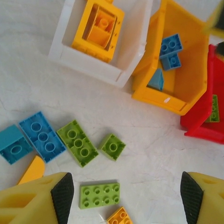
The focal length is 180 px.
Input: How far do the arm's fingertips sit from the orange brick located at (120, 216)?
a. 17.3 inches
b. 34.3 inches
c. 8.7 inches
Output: c.
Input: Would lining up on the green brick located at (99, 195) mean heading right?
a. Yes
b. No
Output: b.
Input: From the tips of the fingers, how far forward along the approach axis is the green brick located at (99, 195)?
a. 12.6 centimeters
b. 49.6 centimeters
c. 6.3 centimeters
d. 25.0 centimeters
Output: a.
